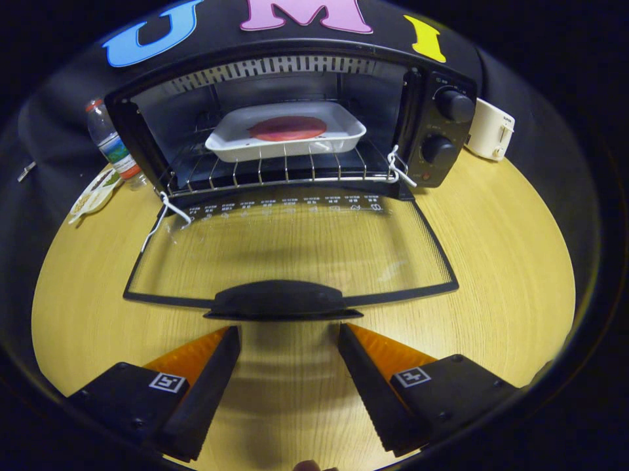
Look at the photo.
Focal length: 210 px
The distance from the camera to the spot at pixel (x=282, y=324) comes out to 16.4 cm.
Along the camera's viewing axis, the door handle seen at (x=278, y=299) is 17.1 cm out.
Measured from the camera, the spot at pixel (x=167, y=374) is 5.9 cm away.
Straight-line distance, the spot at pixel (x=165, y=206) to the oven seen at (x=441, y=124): 33.1 cm.
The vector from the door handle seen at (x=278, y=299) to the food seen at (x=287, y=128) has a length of 20.4 cm.
